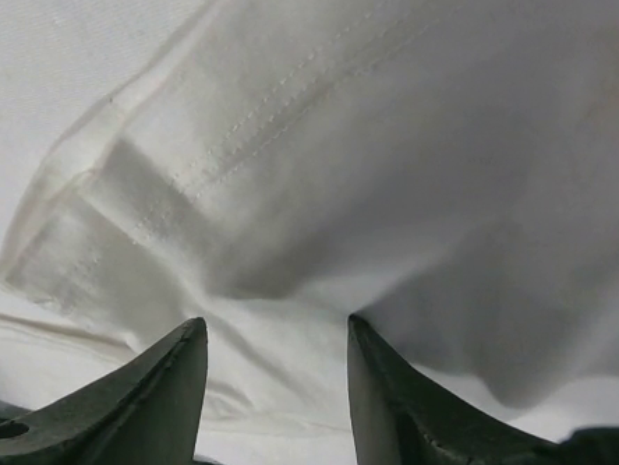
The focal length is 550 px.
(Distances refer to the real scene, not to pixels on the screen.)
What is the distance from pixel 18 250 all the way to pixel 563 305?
0.187 metres

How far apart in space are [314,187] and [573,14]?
6.1cm

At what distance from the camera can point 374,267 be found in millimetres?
135

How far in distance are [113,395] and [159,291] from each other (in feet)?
0.305

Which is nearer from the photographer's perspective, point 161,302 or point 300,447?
point 161,302

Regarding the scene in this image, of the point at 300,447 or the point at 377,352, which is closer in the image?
the point at 377,352

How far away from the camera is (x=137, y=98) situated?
123 mm

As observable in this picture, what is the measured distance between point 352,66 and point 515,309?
0.067 metres

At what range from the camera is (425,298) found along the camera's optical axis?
13.5cm

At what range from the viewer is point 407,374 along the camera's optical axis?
100 millimetres

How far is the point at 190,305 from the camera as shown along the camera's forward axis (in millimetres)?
178

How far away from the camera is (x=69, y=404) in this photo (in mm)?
86

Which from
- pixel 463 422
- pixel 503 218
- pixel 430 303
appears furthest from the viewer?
pixel 430 303

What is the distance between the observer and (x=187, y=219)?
0.481 ft

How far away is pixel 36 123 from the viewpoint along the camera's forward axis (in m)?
0.143

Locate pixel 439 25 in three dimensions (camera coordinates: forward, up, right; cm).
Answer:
(8.4, 3.1, 2.0)

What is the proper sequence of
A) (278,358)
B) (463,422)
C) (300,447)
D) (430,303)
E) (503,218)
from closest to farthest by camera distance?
(463,422), (503,218), (430,303), (278,358), (300,447)

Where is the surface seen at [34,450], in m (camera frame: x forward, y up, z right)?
(0.060, -0.025, -0.031)

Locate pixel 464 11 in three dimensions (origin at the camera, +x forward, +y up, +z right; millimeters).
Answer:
(81, 32, 22)

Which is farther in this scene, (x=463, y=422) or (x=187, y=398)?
(x=187, y=398)

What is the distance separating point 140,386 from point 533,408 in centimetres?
10.9

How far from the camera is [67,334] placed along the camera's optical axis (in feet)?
0.840
